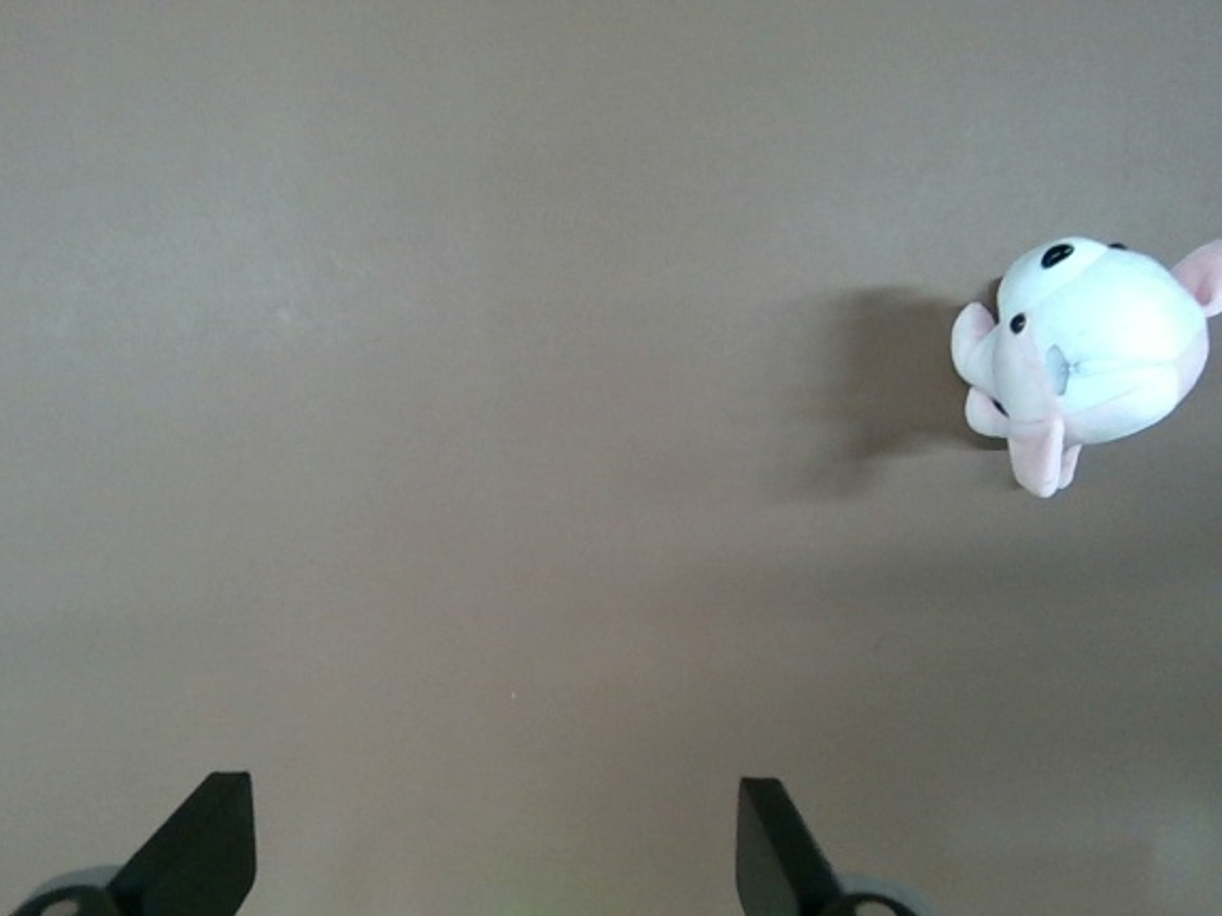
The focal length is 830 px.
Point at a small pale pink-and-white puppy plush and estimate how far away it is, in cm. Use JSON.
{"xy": [1097, 345], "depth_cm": 42.3}
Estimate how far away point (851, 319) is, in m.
0.563
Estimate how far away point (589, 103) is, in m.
0.535
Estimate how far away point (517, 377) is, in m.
0.568
